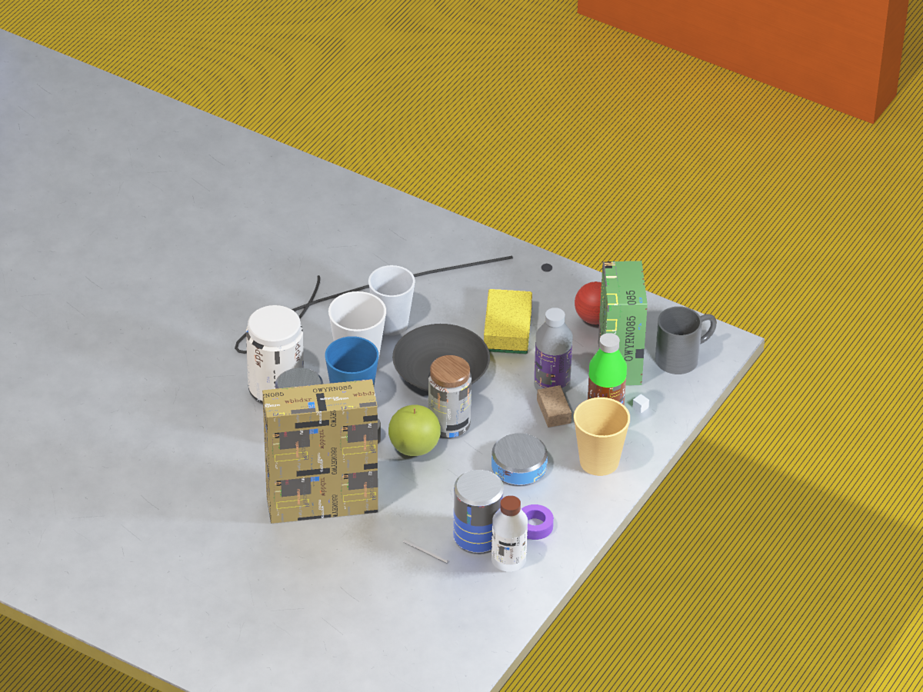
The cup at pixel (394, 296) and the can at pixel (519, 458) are 0.36 metres apart.
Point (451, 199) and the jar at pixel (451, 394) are 1.81 metres apart.
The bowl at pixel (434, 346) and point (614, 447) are 0.39 metres apart.
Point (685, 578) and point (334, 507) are 1.26 metres apart.
